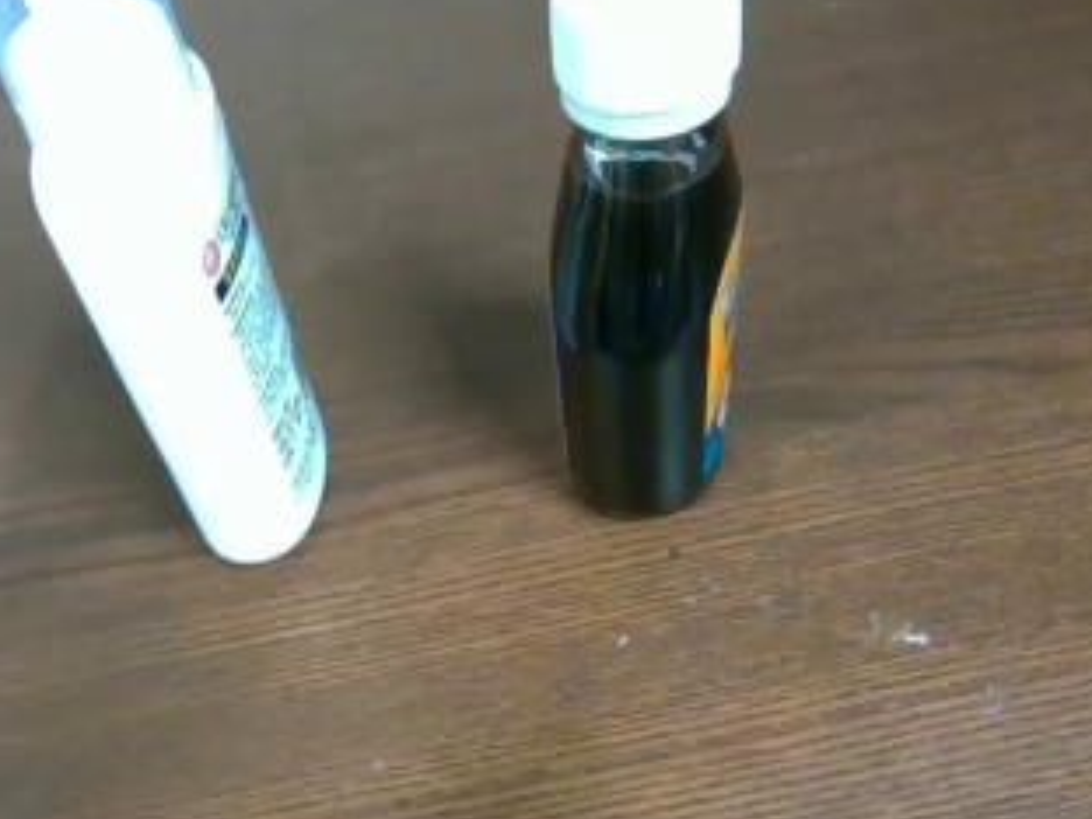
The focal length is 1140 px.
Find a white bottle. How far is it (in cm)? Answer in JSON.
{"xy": [138, 187], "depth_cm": 18.4}
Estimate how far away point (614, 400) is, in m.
0.222
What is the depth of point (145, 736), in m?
0.234
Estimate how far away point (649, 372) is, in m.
0.215
